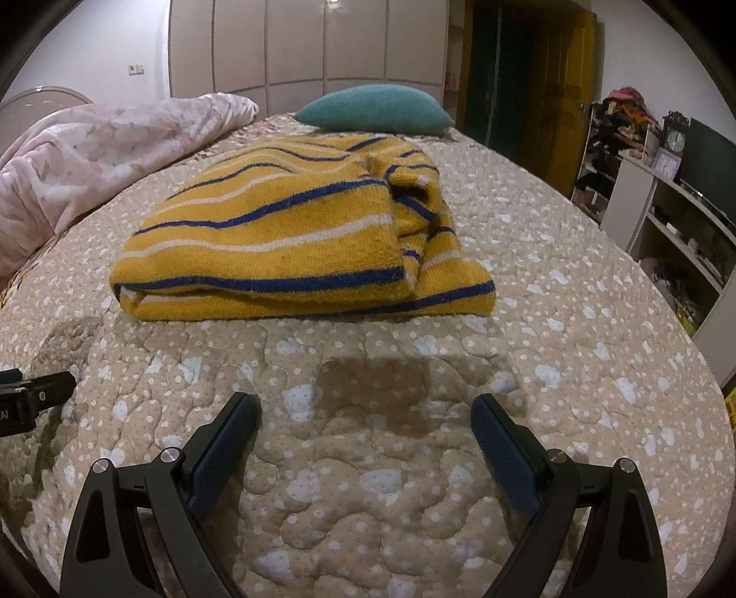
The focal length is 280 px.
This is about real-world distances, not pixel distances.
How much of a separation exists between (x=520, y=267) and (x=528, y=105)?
3.35 meters

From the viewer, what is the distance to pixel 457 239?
14.9 centimetres

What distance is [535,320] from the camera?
140 mm

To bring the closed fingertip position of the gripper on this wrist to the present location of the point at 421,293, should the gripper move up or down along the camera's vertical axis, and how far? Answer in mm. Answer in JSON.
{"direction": "up", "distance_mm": 47}

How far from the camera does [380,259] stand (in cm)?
9.9

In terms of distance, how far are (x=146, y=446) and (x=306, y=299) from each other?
0.10m

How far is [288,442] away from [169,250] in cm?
11.0

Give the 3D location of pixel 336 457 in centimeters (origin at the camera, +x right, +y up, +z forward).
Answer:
(-1.0, -5.0, 9.2)

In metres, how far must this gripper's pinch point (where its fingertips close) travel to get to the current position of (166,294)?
0.12

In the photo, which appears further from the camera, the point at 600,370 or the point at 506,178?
the point at 506,178

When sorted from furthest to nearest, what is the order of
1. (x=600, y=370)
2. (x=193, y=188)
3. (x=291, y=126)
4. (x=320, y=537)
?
(x=291, y=126) > (x=193, y=188) > (x=600, y=370) > (x=320, y=537)

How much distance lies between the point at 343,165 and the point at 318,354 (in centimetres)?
11.3

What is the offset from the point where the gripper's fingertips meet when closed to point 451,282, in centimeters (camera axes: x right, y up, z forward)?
(4.2, 5.3, 0.4)

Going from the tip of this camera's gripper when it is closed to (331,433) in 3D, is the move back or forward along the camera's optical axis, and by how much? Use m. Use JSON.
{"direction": "back", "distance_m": 0.030}

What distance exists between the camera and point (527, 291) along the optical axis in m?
0.16

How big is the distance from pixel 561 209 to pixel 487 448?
34.2 cm

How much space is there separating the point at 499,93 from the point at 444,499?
343.4cm

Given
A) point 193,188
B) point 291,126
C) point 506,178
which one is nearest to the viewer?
point 193,188

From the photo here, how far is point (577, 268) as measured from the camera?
0.18 meters

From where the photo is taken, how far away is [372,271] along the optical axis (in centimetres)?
10.1

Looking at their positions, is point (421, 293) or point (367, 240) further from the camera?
point (421, 293)

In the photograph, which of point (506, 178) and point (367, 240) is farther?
point (506, 178)

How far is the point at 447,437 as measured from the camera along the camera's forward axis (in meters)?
0.10

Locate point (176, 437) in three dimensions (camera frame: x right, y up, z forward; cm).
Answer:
(-7.6, -4.9, 8.9)

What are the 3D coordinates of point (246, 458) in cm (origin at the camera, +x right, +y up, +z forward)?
(-4.3, -5.3, 8.9)

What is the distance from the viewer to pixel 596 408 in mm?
97

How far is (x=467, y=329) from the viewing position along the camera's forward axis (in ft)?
0.45
